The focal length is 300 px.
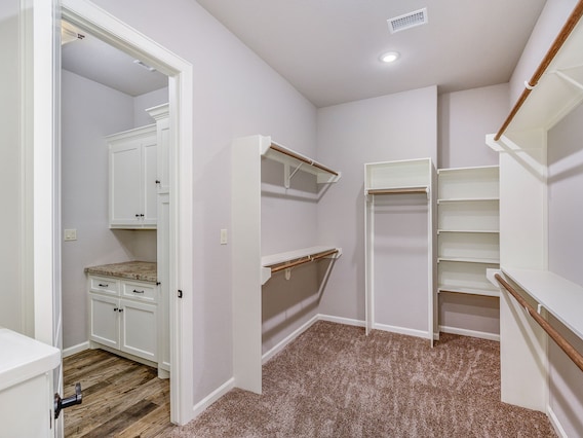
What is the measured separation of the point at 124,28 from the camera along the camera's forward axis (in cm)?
161

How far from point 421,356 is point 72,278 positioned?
3546mm

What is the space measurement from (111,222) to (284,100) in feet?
7.71

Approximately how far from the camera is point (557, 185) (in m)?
1.80

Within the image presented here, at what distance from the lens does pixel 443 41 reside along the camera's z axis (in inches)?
98.4

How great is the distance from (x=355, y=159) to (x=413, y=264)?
143 centimetres

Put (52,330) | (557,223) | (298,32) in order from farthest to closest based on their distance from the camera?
1. (298,32)
2. (557,223)
3. (52,330)

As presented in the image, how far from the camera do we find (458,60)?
2773mm

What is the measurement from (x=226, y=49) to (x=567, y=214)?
8.30ft

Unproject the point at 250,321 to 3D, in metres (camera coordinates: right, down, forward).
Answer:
(-0.31, 0.78, 2.30)

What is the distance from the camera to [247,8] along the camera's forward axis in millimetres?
2132

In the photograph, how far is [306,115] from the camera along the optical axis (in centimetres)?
371

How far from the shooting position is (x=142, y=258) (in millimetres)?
3568

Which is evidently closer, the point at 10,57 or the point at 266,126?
the point at 10,57

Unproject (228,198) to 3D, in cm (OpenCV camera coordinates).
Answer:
(-50, -16, 236)

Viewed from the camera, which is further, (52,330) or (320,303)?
(320,303)

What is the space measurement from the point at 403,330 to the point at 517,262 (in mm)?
1717

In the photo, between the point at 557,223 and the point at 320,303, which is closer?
the point at 557,223

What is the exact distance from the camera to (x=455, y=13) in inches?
85.2

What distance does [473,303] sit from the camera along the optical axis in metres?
3.35

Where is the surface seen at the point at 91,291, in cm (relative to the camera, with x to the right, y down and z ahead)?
(-207, 75, 313)

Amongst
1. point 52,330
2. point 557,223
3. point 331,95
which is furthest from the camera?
point 331,95

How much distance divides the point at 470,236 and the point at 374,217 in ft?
3.44
